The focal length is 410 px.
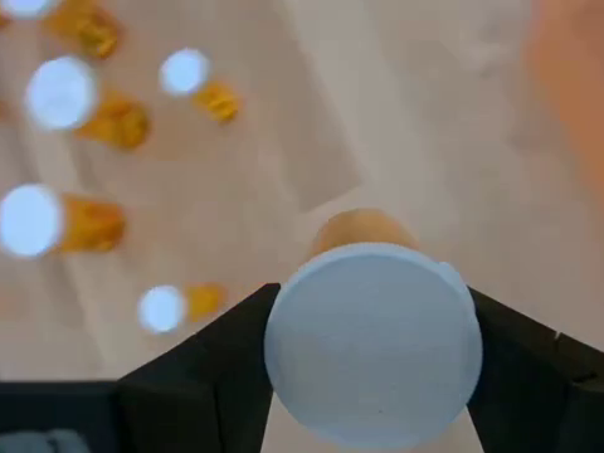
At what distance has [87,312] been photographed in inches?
12.48

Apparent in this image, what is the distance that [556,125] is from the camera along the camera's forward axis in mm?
247

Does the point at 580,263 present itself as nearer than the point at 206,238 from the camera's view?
Yes

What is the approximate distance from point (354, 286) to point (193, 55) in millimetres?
209

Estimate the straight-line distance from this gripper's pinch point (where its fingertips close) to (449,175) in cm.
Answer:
18.0

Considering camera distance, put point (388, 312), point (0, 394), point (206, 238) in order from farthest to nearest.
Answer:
point (206, 238)
point (388, 312)
point (0, 394)

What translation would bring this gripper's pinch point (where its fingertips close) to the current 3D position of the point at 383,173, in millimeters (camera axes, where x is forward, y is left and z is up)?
(163, -39, 55)

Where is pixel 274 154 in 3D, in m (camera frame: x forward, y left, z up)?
(0.290, 0.019, 0.051)

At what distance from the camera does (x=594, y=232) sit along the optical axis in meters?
0.238

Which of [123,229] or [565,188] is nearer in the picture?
[565,188]

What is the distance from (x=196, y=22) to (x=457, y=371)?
0.315 meters

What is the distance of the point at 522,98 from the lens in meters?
0.253

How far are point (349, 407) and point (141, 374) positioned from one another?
4.3cm

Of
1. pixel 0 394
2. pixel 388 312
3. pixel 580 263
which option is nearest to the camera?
pixel 0 394

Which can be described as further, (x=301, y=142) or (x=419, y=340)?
(x=301, y=142)

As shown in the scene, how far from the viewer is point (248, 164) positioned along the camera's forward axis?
0.965 ft

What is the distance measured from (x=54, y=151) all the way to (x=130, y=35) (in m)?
0.110

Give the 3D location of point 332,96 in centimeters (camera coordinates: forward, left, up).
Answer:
(28.2, -2.2, 9.0)

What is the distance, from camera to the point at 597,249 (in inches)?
9.35

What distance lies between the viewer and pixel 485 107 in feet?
0.846

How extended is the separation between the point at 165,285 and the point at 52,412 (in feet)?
0.918

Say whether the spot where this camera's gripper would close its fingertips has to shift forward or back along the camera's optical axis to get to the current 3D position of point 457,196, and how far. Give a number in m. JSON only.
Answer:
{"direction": "forward", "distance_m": 0.150}

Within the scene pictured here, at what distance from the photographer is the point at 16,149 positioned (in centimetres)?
34.1

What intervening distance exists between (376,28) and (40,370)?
0.359 meters

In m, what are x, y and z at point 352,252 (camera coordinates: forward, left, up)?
(0.080, -0.010, -0.005)

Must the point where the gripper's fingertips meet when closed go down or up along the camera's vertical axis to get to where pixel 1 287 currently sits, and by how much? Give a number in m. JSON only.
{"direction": "down", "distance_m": 0.030}

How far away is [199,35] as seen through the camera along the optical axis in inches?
12.17
